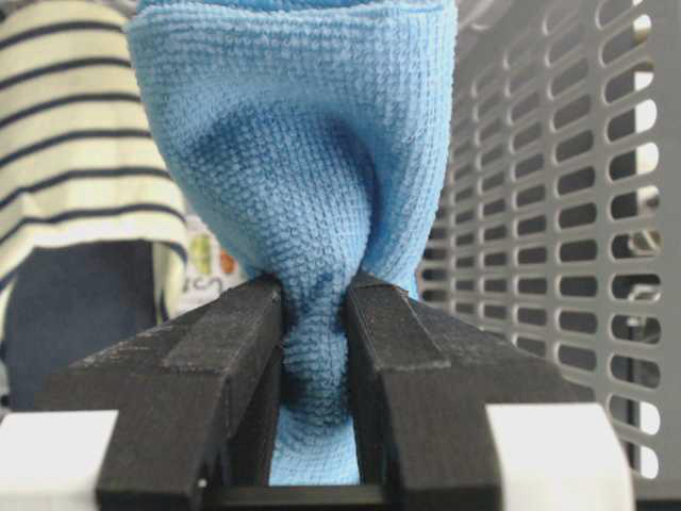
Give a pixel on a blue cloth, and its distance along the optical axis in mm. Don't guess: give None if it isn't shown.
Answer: (288,139), 137mm
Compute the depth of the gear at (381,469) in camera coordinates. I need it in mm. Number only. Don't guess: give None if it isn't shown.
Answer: None
